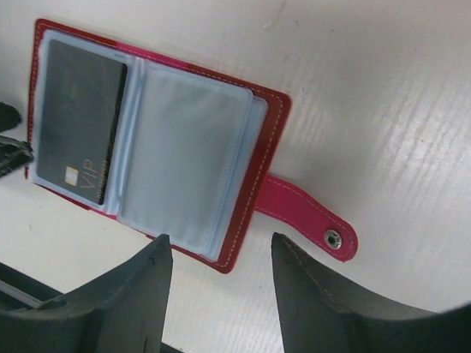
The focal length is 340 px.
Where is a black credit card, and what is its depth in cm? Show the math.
Pixel: (84, 80)
Opposite edges: (64, 188), (89, 52)
Size in pixels = √((89 − 64)² + (188 − 52)²) = 138 px
Actual size ≈ 8.4 cm
Depth = focal length × actual size / size in pixels = 340 × 8.4 / 138 = 20.7 cm
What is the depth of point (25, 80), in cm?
21.2
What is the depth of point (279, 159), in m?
0.172
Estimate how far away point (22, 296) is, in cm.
27.0
